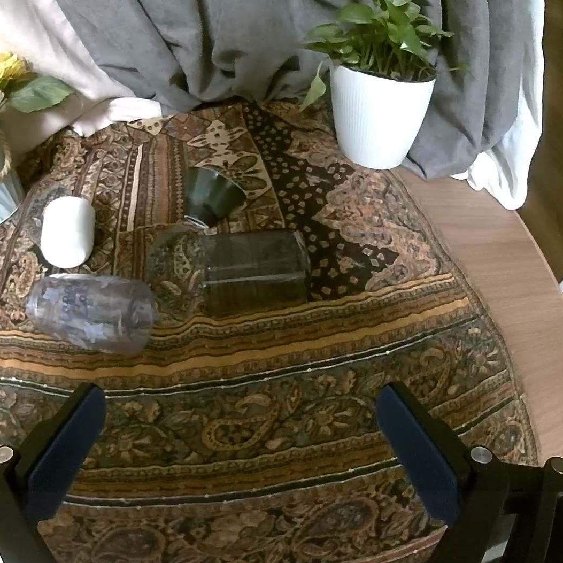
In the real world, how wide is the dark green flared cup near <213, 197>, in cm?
6.8 cm wide.
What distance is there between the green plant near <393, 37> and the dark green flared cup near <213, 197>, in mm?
~276 mm
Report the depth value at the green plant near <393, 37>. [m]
It's about 0.247 m away.
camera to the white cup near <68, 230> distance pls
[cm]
It's about 33.6 cm away.
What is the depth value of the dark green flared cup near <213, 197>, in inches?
Approximately 13.7 in.
